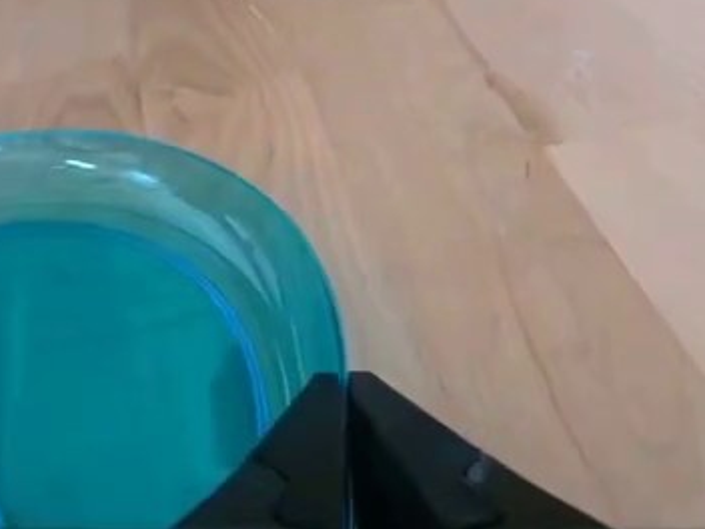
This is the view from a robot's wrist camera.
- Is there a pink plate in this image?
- no
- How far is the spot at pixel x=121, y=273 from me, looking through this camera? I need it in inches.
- roughly 5.6 inches
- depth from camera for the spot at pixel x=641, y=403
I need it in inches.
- roughly 4.7 inches
